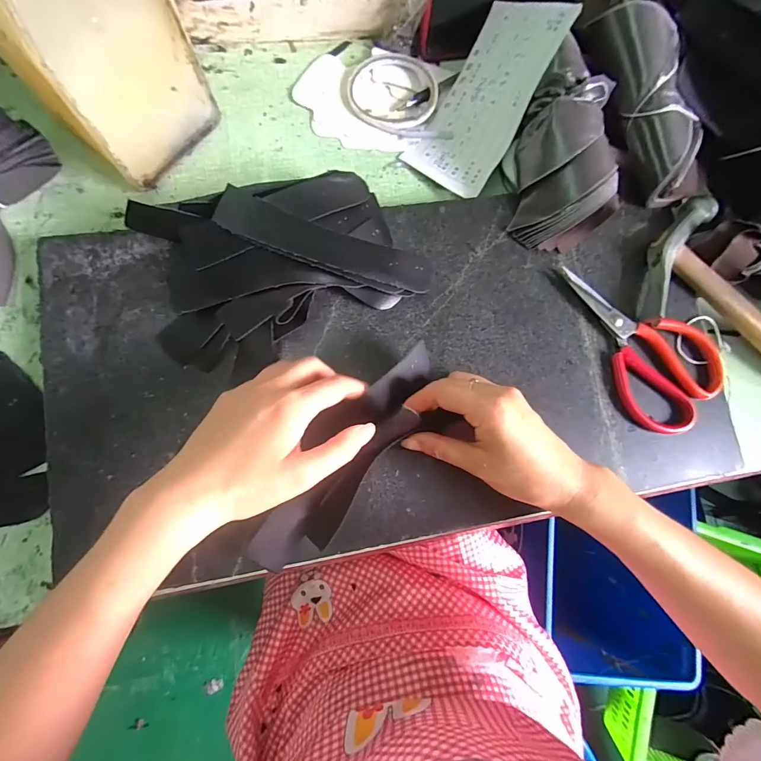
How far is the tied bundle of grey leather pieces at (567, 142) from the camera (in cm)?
34.7
